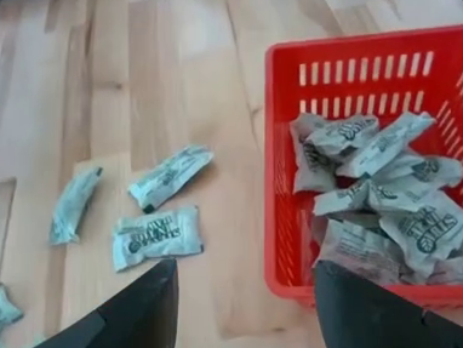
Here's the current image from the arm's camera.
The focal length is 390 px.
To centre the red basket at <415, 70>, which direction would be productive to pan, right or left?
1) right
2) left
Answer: 1
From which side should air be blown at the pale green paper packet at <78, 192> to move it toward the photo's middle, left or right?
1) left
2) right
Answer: 1
